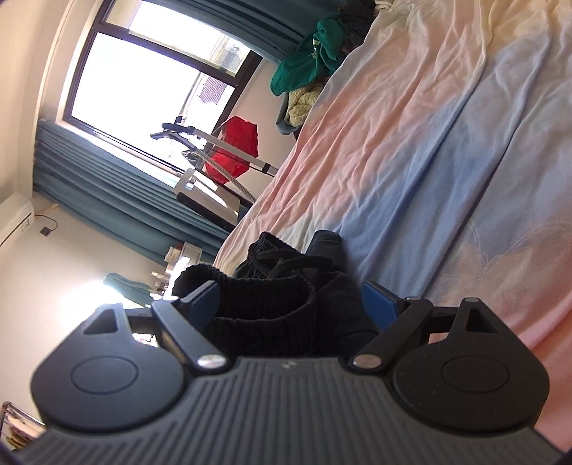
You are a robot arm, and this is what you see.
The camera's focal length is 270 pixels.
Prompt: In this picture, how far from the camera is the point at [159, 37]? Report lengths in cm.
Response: 140.4 centimeters

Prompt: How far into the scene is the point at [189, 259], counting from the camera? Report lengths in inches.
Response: 72.4 inches

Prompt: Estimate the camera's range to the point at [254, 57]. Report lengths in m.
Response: 1.545 meters

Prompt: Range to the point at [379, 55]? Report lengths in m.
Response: 0.451 meters

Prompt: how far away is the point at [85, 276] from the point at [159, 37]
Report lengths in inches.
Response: 73.9 inches

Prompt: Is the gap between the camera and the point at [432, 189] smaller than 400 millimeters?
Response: yes

